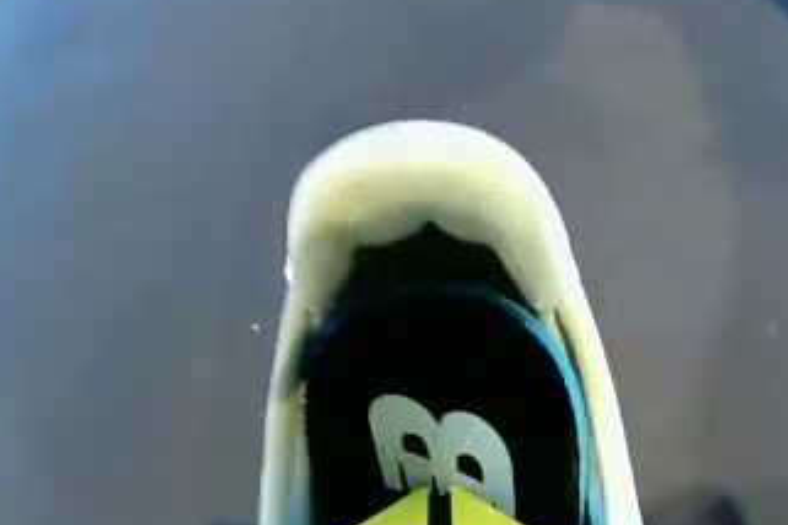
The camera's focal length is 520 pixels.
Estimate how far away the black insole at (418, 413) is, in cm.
10.5
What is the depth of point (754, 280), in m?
0.19
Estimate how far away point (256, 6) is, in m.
0.24
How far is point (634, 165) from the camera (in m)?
0.21
